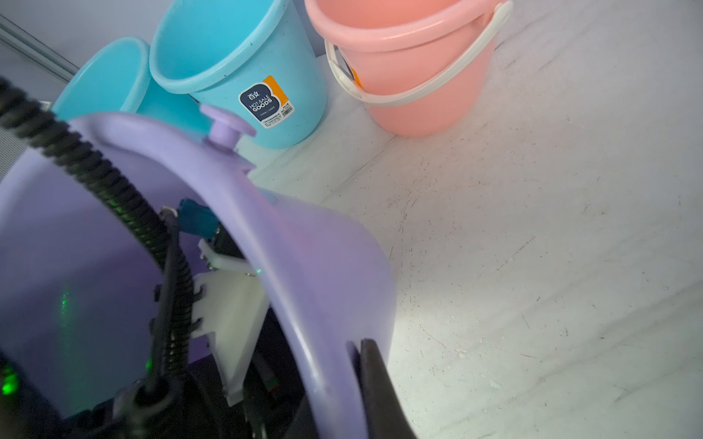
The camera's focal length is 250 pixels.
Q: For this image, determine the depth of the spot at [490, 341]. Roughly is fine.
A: 26 cm
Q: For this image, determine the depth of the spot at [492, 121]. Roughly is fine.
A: 33 cm
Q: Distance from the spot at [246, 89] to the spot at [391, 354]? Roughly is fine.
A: 36 cm
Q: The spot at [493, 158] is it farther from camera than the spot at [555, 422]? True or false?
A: true
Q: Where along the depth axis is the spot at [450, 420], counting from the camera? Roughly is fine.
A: 25 cm
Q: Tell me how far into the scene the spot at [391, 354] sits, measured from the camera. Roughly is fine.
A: 29 cm
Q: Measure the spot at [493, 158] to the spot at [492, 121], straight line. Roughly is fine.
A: 5 cm
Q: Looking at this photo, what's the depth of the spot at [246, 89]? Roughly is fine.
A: 32 cm
